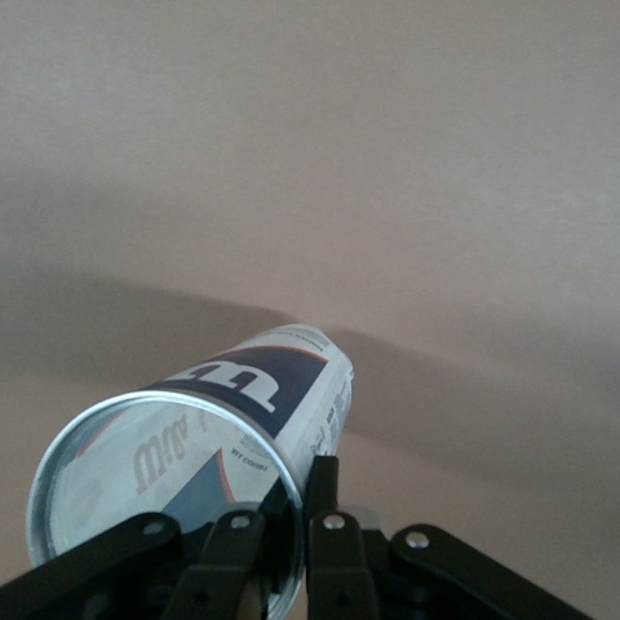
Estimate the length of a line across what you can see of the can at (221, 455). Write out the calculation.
Physical size ≈ 6.7 cm
Edges: (70, 423), (306, 474)
Size in the image = √((306 − 70)² + (474 − 423)²) = 241 px
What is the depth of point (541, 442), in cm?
39.0
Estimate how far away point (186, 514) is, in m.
0.173
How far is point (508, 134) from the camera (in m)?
0.339
